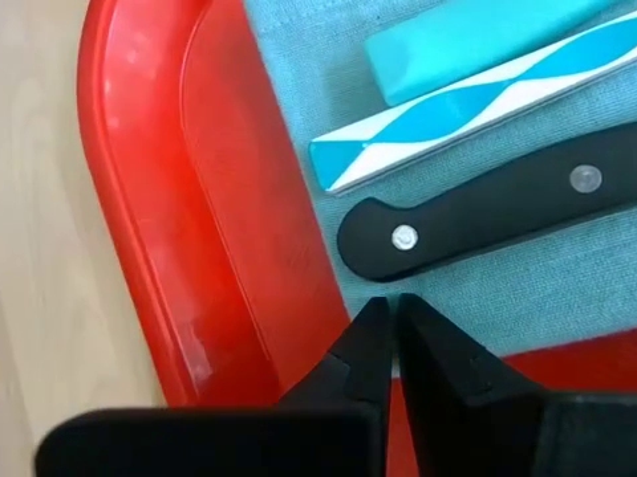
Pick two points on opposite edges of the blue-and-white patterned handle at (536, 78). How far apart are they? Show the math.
True size ~ 1.1 cm
Endpoints: (527, 54), (545, 100)
Size in pixels = sqrt((545 - 527)**2 + (100 - 54)**2) = 49 px
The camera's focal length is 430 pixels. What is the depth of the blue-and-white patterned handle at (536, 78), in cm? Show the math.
Distance from the camera = focal length * true size / size in pixels = 430 * 1.1 / 49 = 9.7 cm
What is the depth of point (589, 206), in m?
0.096
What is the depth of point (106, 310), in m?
0.140
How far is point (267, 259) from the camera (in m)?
0.120
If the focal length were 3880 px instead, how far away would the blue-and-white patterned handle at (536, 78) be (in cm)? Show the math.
Distance from the camera = focal length * true size / size in pixels = 3880 * 1.1 / 49 = 87.1 cm
